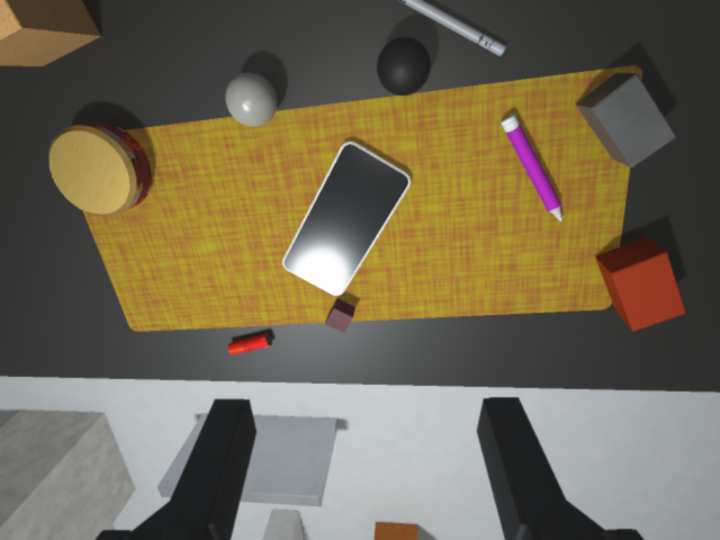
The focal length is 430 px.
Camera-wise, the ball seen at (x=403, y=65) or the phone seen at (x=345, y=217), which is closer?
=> The ball is closer.
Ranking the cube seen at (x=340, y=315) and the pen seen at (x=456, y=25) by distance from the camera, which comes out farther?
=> Probably the cube.
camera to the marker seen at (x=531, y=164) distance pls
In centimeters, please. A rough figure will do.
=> Estimated at 37 cm.
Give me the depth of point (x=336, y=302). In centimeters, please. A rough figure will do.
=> Approximately 45 cm.
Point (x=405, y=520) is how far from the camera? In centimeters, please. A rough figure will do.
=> It's about 202 cm away.
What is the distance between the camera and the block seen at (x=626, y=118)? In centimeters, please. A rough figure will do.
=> The block seen at (x=626, y=118) sits about 32 cm away.
